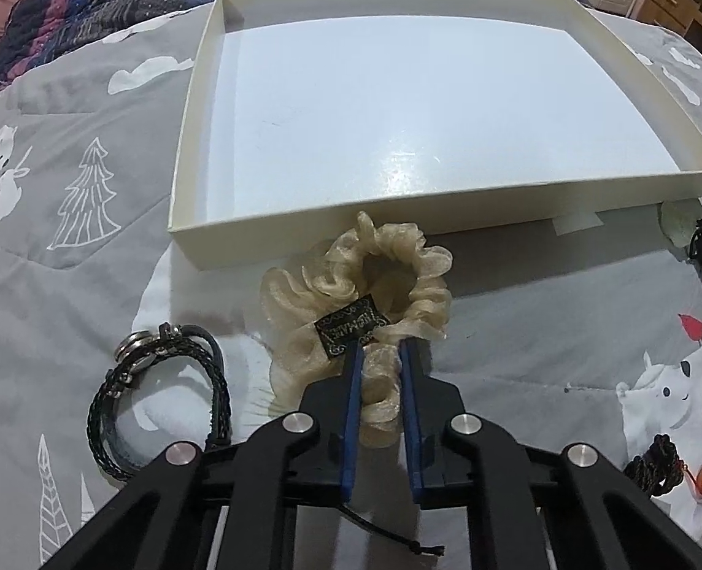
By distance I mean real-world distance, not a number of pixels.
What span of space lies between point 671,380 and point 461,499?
14.9 centimetres

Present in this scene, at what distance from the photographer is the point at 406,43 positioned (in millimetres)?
229

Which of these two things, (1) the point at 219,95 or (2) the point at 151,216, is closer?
(2) the point at 151,216

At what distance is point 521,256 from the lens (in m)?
0.16

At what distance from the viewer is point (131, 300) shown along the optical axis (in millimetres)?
151

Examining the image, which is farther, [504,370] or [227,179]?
[227,179]

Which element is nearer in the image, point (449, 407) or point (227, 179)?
point (449, 407)

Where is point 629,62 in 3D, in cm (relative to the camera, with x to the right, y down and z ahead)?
(22.8, -18.1, 20.8)

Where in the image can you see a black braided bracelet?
(160, 396)

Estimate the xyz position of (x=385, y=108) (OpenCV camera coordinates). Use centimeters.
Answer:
(1.8, -10.0, 19.8)

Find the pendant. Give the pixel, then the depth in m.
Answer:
(675, 224), 0.170 m

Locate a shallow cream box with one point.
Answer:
(197, 101)

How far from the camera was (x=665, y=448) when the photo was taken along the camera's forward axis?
105mm

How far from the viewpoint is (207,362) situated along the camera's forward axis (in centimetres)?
13.1

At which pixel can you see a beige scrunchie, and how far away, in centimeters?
[344, 267], 12.8 centimeters

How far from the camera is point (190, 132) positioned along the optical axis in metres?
0.16

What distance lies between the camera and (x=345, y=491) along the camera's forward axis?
0.07 metres

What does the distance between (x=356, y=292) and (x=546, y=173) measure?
0.13 meters

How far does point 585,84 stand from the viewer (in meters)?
0.22

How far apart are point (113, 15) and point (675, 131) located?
4.085 ft

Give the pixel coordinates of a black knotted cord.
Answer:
(657,466)

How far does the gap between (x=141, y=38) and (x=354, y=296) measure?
306 millimetres
